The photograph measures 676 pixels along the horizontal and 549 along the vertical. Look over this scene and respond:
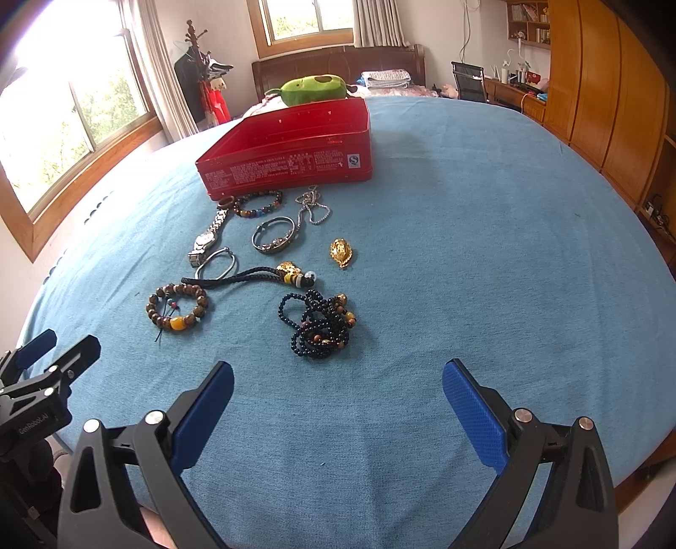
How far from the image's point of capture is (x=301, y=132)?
1.506 ft

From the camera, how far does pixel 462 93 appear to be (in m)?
1.704

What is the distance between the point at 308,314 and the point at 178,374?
126 millimetres

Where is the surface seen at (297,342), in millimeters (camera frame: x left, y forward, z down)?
(31, 192, 41)

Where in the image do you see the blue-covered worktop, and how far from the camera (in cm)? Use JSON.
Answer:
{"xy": [486, 253], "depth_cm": 22.1}

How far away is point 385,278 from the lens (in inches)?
8.60

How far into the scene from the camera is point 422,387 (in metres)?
0.160

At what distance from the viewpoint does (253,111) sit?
6.363 feet

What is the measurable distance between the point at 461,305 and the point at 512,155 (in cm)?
37.5

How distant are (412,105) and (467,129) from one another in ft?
0.700

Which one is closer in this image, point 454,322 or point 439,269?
point 454,322

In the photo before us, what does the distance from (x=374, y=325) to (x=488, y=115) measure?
713 mm

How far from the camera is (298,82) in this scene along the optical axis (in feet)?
1.770

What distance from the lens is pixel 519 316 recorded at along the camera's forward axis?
0.582ft

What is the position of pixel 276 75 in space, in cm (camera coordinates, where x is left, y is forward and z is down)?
(64.7, 199.3, -224.0)

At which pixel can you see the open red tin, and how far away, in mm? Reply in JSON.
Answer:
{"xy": [291, 164], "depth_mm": 301}

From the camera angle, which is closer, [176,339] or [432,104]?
[176,339]

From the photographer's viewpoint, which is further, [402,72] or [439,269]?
[402,72]

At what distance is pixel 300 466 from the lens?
135mm
